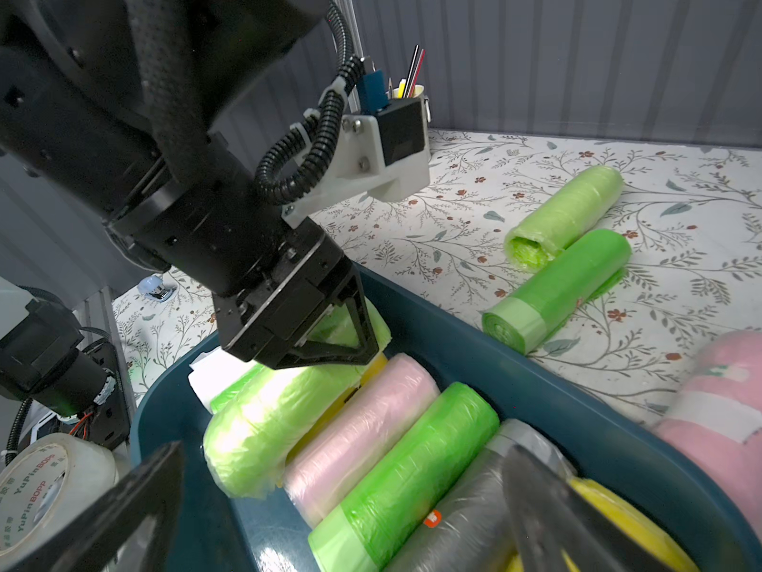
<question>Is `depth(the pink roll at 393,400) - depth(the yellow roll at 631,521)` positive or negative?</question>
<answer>positive</answer>
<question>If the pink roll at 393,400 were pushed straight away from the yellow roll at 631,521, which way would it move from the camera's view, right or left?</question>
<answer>left</answer>
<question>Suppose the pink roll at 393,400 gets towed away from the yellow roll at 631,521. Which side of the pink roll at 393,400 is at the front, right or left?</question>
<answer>left</answer>
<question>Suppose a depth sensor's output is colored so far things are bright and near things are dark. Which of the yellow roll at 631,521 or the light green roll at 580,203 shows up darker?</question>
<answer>the yellow roll</answer>
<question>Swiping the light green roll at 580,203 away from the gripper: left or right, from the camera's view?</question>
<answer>right</answer>
